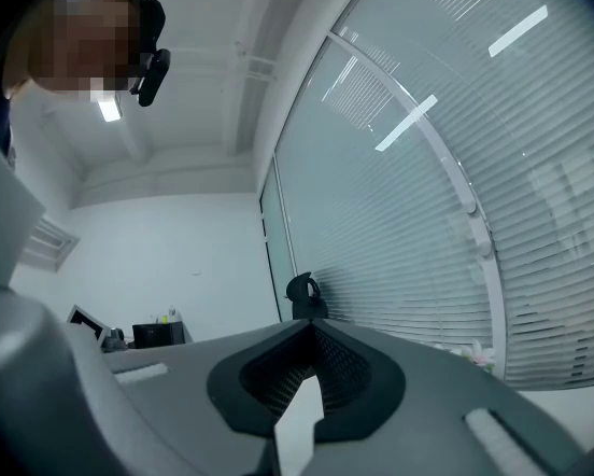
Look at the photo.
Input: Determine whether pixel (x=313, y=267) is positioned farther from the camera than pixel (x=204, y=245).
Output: no
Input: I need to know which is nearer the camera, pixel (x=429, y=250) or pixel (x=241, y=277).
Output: pixel (x=429, y=250)
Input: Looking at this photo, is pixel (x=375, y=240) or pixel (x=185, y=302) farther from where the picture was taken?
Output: pixel (x=185, y=302)
